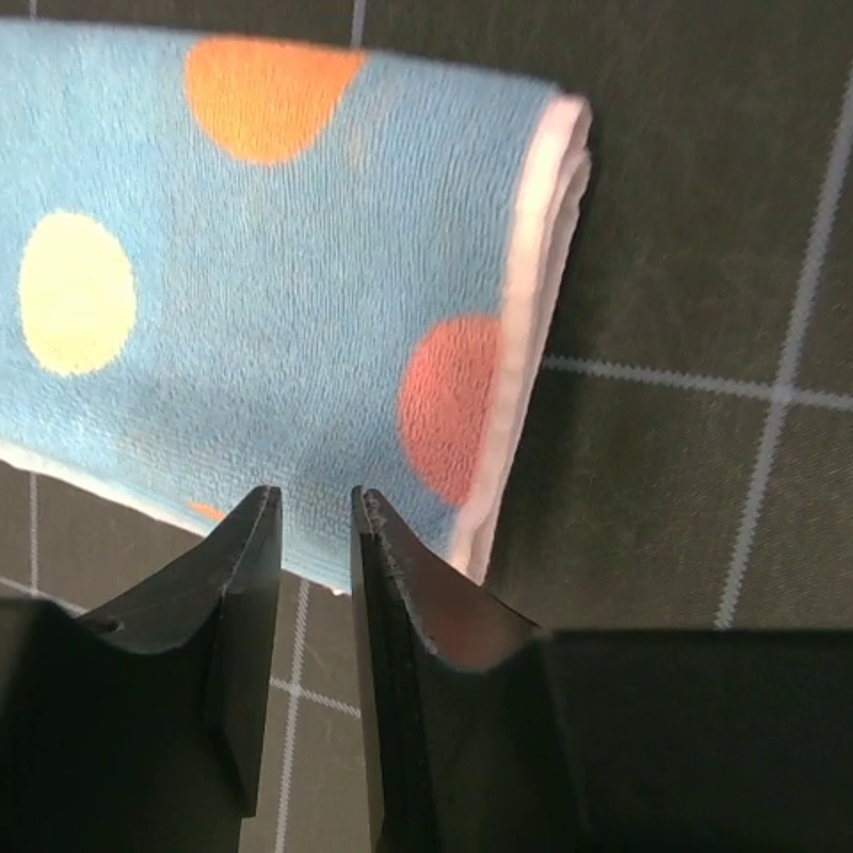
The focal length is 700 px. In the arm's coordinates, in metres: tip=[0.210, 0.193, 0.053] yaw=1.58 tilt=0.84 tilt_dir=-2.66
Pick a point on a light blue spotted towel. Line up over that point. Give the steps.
Light blue spotted towel: at (178, 271)
Spot straight below the gripper: (351, 490)
Offset right in the image ≈ -0.051 m
Offset up in the image ≈ 0.051 m
Image right, in the arm's axes = (cos(yaw), sin(yaw)) = (cos(1.58), sin(1.58)) = (-0.009, 1.000)
Image up, in the arm's axes = (-sin(yaw), cos(yaw)) = (-1.000, -0.009)
Move = offset right × image right + offset up × image up = -0.051 × (-0.009, 1.000) + 0.051 × (-1.000, -0.009) = (-0.051, -0.051) m
Target = tip + move = (0.210, 0.193) + (-0.051, -0.051) = (0.159, 0.142) m
Distance to move = √((-0.051)² + (-0.051)²) = 0.072 m
Lined up to begin with (within 0.02 m)? 0.072 ≥ 0.02, so no
